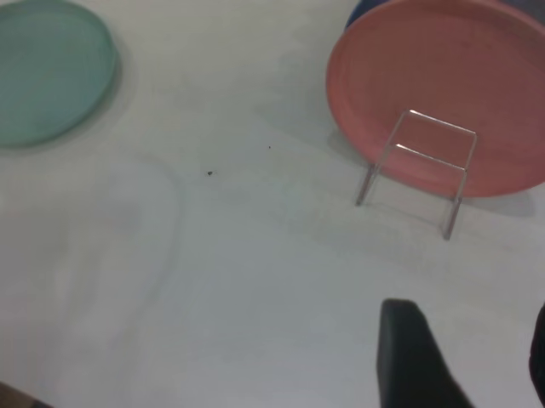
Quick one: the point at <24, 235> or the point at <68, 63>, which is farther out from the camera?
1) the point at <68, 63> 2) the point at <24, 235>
1) the point at <68, 63>
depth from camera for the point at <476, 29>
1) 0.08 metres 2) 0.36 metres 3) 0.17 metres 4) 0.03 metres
2) 0.36 metres
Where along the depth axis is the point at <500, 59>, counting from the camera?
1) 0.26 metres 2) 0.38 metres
2) 0.38 metres
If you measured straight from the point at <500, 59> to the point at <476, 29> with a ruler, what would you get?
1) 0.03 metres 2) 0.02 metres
1) 0.03 metres
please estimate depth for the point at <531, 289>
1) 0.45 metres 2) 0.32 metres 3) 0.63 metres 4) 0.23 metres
1) 0.45 metres
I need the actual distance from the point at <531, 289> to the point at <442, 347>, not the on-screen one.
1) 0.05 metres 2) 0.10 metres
2) 0.10 metres
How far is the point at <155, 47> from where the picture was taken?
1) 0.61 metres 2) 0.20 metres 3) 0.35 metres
1) 0.61 metres
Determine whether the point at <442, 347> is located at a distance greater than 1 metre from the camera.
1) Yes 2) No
2) No
